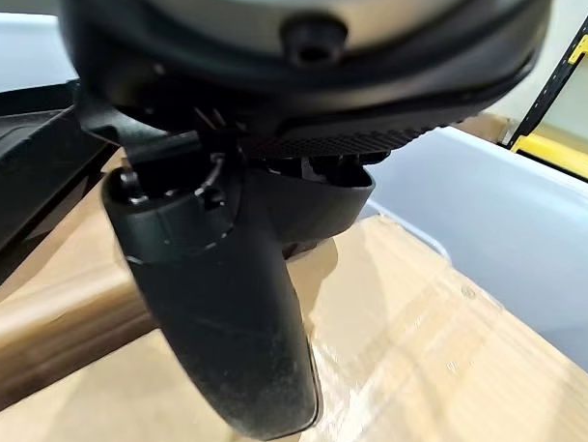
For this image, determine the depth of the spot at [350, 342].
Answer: ~15.1 cm
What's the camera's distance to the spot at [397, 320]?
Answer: ~16.2 cm
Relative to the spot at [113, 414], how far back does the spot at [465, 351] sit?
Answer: ~3.7 cm
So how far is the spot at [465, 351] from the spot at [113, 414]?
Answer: ~17.0 cm
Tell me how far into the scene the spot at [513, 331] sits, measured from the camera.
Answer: ~16.1 cm
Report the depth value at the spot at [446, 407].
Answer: ~13.3 cm
